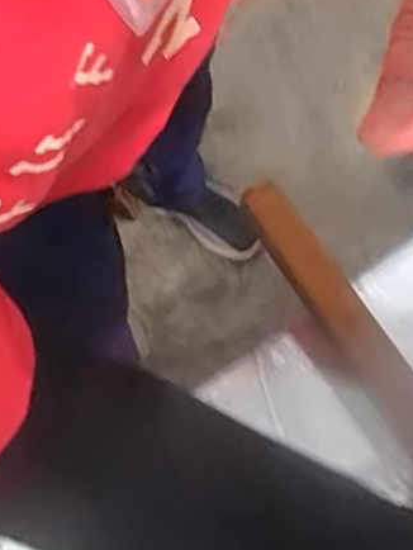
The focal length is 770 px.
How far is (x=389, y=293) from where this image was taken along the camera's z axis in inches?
26.97

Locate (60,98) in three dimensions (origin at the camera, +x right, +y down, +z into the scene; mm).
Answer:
(-49, -59, 251)

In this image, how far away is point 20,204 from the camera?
11.70 inches

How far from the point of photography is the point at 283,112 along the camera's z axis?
4.791 ft

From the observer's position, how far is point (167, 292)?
1387mm

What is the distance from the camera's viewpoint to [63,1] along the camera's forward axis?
228 mm

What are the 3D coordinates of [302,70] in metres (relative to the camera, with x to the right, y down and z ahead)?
(0.192, -0.411, 1.492)

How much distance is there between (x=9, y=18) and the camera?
218mm

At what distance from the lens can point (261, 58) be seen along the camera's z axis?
150.2 cm

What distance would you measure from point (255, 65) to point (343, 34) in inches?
7.76

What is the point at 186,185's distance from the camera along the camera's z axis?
123.9 cm

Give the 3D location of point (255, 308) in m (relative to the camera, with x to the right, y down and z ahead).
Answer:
(0.087, 0.056, 1.366)

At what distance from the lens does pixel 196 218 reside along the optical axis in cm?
135.3
